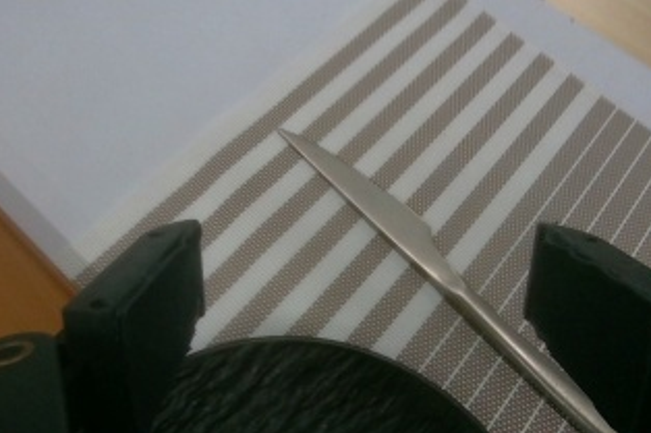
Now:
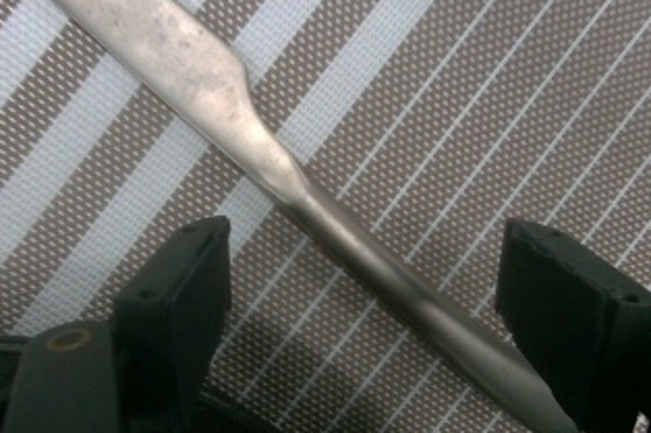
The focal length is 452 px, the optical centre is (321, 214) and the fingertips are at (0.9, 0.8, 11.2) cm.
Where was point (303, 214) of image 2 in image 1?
[458, 302]
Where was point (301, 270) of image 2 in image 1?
[458, 336]
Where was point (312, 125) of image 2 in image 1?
[463, 255]
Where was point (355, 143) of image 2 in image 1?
[487, 263]
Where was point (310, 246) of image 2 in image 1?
[462, 321]
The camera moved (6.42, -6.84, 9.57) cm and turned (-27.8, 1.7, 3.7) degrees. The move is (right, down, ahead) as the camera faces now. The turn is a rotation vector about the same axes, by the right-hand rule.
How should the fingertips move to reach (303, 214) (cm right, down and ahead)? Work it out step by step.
Same point in image 1: (458, 302)
Lens distortion: small
With the camera's turn undone = (458, 302) rotated by (27.8, -1.7, -3.7) degrees = (445, 69)
Parallax in y = 69 − 214 = -145 px
Pixels from centre = 69 − 214 = -145 px
Depth = (focal length × move down − pixels from centre × move ahead) ÷ parallax = (452 × (-6.84) − (-145) × 9.57) ÷ (-145) = (-3091.68 − (-1387.65)) ÷ (-145) = -1704.03 ÷ (-145) = 11.8 cm
Right of the camera = (x − centre x) × depth ÷ focal length = (303 − 321) × 11.8 ÷ 452 = -0.5 cm
Down from the camera = (y − centre y) × depth ÷ focal length = (214 − 214) × 11.8 ÷ 452 = 0.0 cm
Offset = (right, down, depth) − fingertips = (-0.5, 0.0, 11.8) − (0.9, 0.8, 11.2) = (-1.4, -0.8, 0.6) cm
Between the fingers? maybe
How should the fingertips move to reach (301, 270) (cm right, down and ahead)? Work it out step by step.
Same point in image 1: (458, 336)
Lens distortion: small
With the camera's turn undone = (458, 336) rotated by (27.8, -1.7, -3.7) degrees = (443, 104)
Parallax in y = 104 − 270 = -166 px
Pixels from centre = 104 − 214 = -110 px
Depth = (focal length × move down − pixels from centre × move ahead) ÷ parallax = (452 × (-6.84) − (-110) × 9.57) ÷ (-166) = (-3091.68 − (-1052.7)) ÷ (-166) = -2038.98 ÷ (-166) = 12.3 cm
Right of the camera = (x − centre x) × depth ÷ focal length = (301 − 321) × 12.3 ÷ 452 = -0.5 cm
Down from the camera = (y − centre y) × depth ÷ focal length = (270 − 214) × 12.3 ÷ 452 = 1.5 cm
Offset = (right, down, depth) − fingertips = (-0.5, 1.5, 12.3) − (0.9, 0.8, 11.2) = (-1.4, 0.7, 1.1) cm
Between the fingers? maybe
